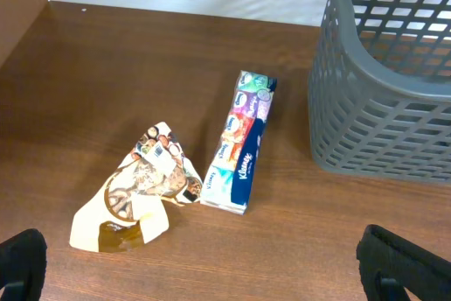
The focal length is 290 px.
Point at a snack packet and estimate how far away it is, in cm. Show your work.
Pixel: (120, 220)
Endpoints: (98, 251), (182, 153)
Span in the image = √((182 − 98)² + (251 − 153)²) = 129 px
Real span ≈ 19.1 cm
Depth = focal length × real span ÷ span in the image = 290 × 19.1 ÷ 129 = 42.9 cm
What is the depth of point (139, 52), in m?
0.65
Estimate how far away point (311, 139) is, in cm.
51.1
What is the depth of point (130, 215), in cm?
43.1
